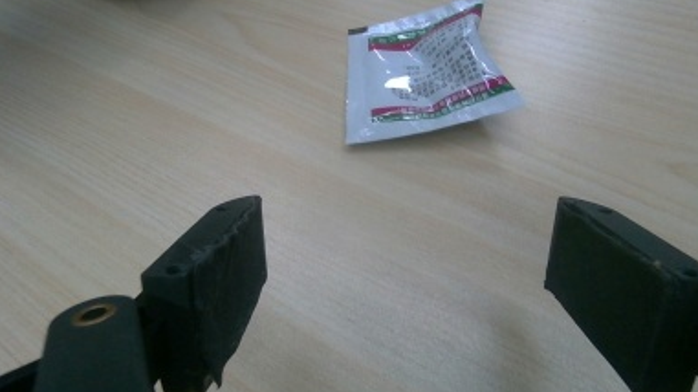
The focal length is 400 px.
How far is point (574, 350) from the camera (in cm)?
11.6
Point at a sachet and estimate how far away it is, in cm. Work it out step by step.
Location: (425, 70)
Edges: (346, 93), (487, 53)
Size in pixels = √((487 - 346)² + (93 - 53)²) = 147 px
Physical size ≈ 6.2 cm
Depth = focal length · physical size / size in pixels = 400 · 6.2 / 147 = 16.9 cm
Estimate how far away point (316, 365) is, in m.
0.117
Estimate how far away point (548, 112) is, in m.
0.168
